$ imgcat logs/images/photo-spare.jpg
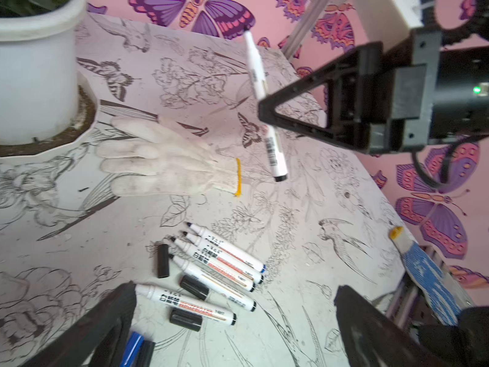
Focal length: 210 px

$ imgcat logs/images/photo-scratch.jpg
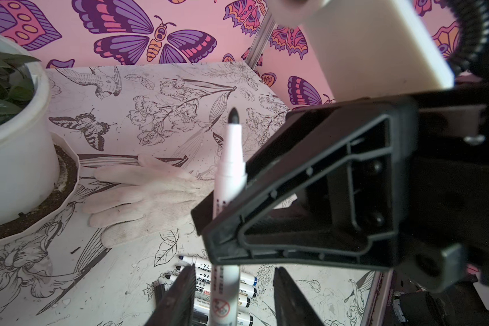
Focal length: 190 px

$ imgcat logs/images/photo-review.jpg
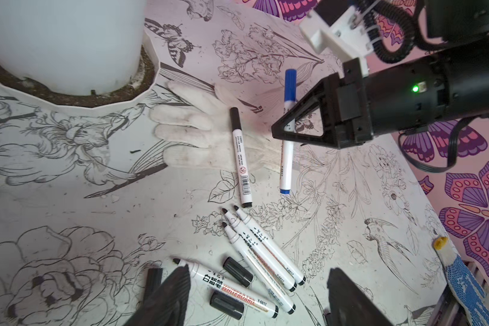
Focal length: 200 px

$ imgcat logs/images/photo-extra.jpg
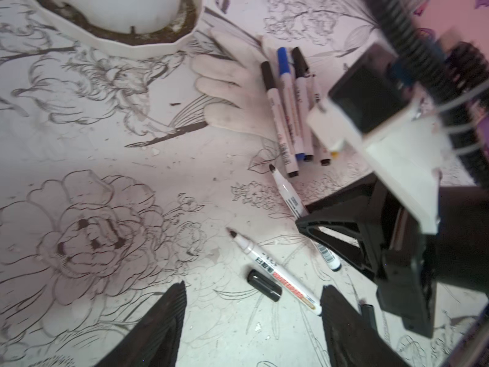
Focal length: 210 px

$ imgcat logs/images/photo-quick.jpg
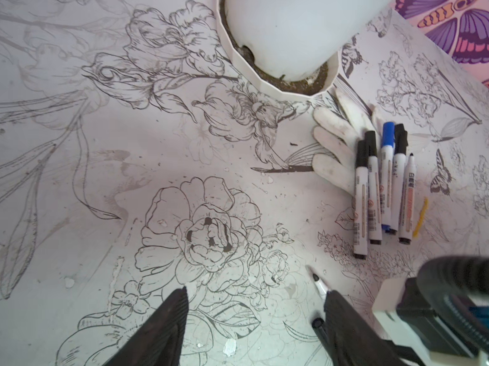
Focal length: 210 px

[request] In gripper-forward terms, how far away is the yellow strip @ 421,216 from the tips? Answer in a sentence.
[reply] The approach-axis offset between the TCP and the yellow strip @ 421,216 is 18.6 centimetres.
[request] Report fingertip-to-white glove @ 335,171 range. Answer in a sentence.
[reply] From the fingertips, the distance to the white glove @ 335,171 comes to 19.6 centimetres.
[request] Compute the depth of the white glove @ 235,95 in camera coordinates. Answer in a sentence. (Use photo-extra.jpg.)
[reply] Looking through the camera, the white glove @ 235,95 is about 23.0 centimetres away.
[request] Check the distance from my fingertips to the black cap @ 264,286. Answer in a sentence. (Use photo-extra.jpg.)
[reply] Distance from the claw tips to the black cap @ 264,286 is estimated at 10.7 centimetres.
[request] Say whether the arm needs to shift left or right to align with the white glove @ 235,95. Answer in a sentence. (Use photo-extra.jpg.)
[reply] The side of the gripper that the white glove @ 235,95 is on is the left.
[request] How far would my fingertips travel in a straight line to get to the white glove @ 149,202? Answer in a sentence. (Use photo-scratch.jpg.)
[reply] Measured from the fingertips, the white glove @ 149,202 is 25.1 centimetres away.
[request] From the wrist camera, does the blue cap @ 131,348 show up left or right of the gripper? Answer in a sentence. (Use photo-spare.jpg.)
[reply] In the photo, the blue cap @ 131,348 is found to the left of the gripper.
